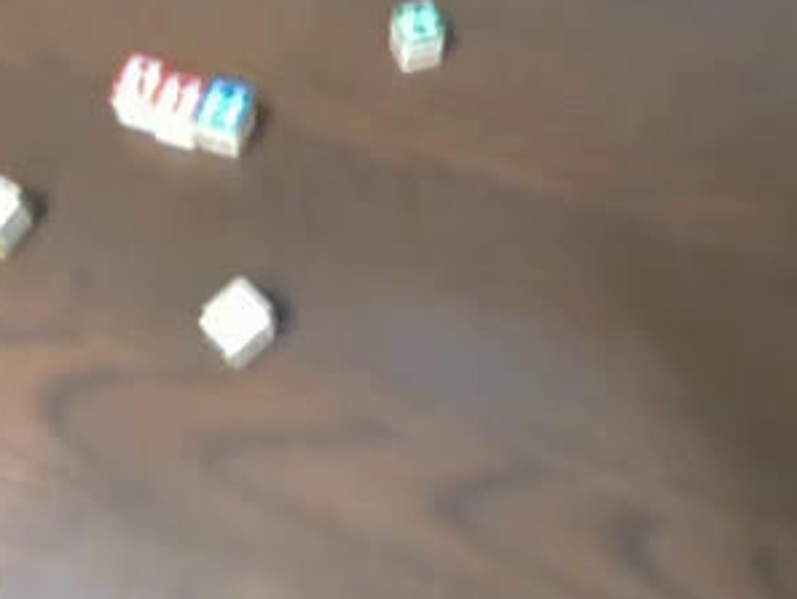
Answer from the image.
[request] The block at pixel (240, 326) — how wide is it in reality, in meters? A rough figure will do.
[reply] It measures about 0.04 m.
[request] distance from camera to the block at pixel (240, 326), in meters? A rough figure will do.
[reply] Roughly 0.50 m.
